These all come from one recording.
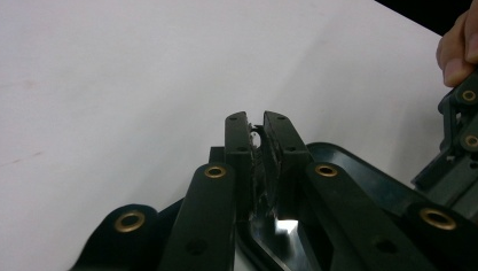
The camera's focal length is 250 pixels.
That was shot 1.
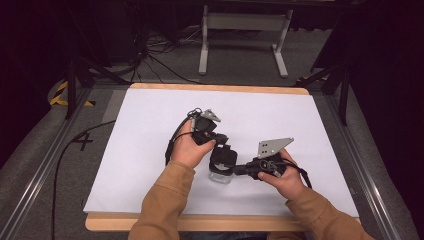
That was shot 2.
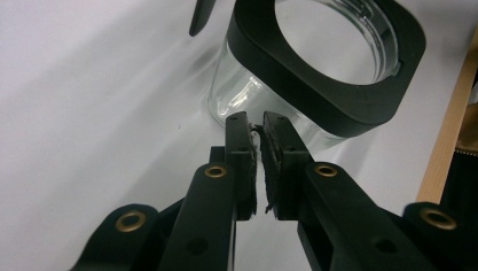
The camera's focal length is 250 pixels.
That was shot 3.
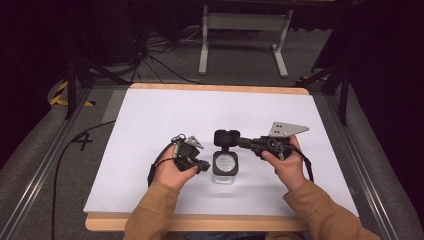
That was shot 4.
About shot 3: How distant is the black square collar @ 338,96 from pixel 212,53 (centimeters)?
11.7 centimetres
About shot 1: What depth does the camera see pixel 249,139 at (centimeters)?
9.2 centimetres
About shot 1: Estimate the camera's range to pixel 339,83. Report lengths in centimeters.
29.9 centimetres
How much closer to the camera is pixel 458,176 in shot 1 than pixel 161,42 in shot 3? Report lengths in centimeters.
6.0 centimetres
